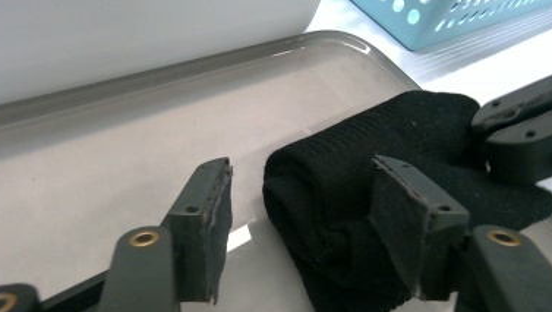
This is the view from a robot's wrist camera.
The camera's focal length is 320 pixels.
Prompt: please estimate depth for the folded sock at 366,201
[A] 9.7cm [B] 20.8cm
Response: [A]

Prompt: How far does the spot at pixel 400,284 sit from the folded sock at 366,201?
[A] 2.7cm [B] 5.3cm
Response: [A]

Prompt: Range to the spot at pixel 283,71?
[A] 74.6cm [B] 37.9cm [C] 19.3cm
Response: [C]

